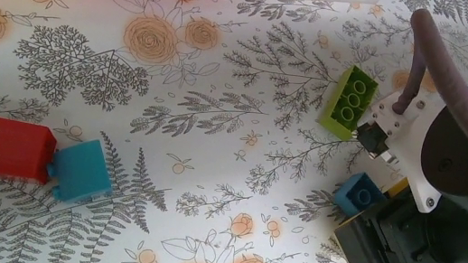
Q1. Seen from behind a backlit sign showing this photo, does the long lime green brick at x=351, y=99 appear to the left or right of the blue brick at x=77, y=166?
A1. left

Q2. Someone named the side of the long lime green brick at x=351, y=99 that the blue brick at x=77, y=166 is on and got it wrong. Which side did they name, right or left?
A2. right

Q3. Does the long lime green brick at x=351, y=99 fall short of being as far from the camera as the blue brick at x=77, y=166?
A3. no

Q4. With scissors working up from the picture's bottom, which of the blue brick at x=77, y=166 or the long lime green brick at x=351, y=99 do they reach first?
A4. the blue brick

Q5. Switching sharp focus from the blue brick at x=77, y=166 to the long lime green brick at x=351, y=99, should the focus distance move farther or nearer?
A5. farther

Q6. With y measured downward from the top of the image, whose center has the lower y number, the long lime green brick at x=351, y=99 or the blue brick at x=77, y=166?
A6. the long lime green brick

